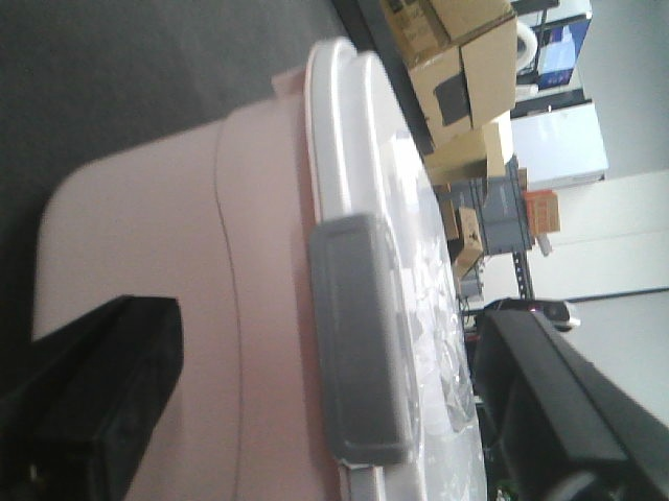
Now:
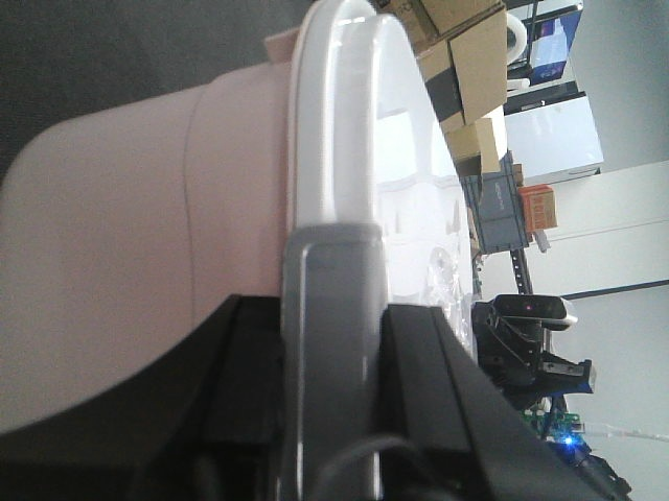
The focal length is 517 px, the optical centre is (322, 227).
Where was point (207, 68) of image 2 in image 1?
[234, 70]
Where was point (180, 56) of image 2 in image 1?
[211, 59]
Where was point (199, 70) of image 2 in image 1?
[227, 72]
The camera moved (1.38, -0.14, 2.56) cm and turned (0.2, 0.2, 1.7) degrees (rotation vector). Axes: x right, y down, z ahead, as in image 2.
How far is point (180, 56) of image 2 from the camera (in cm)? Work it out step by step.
Same point in image 1: (211, 59)
Lens distortion: small
Corrected for the turn = (211, 59) rotated by (-0.2, -0.2, -1.7) degrees = (204, 64)
Shift in x = 204 - 180 = 24 px
Pixels from centre = 204 - 322 = -118 px
Depth = (focal length × move right - pixels from centre × move ahead) / shift = (517 × 1.38 - (-118) × 2.56) / 24 = (713.46 - (-302.08)) / 24 = 1015.54 / 24 = 42.3 cm
